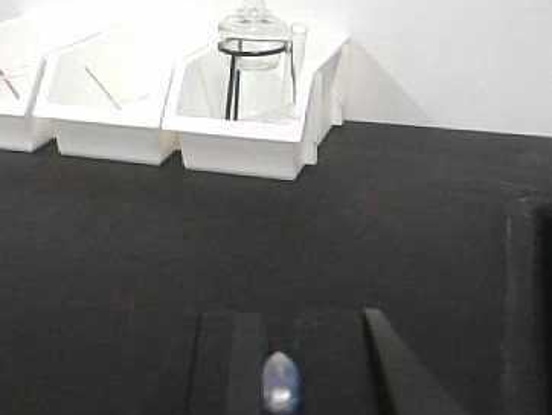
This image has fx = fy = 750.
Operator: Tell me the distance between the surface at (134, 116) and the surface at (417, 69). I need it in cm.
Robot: Estimated: 35.2 centimeters.
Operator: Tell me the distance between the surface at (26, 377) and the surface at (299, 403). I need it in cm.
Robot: Estimated: 45.9 centimeters.
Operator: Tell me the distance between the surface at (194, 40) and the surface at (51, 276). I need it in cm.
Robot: Estimated: 45.8 centimeters.
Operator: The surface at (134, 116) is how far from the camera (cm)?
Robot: Its depth is about 80.0 centimeters.
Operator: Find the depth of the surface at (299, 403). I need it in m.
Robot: Close to 0.098 meters.
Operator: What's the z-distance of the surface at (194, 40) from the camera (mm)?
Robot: The depth is 985 millimeters.
